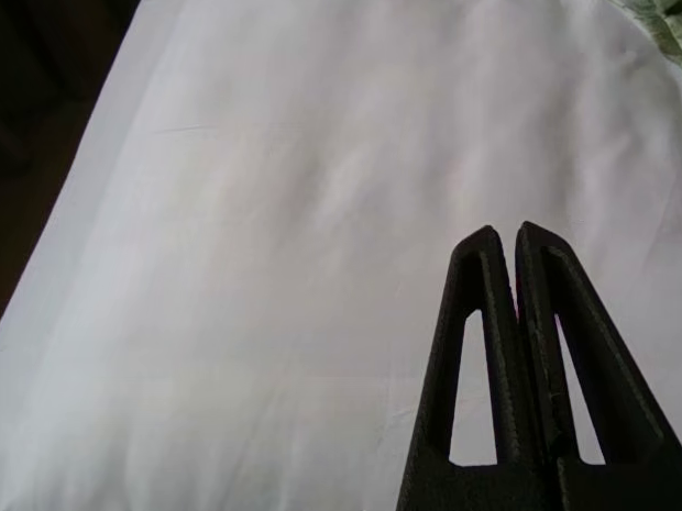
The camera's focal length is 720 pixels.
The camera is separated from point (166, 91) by 39.8 cm.
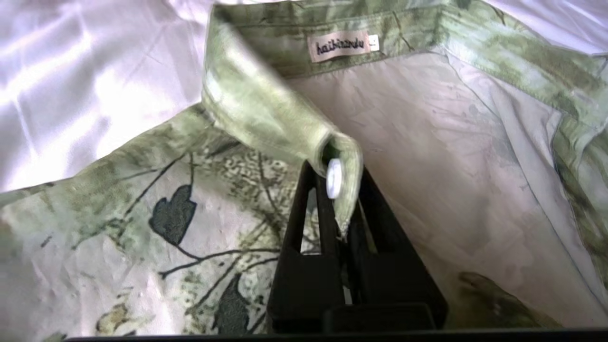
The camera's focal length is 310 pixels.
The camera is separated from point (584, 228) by 16.5 cm.
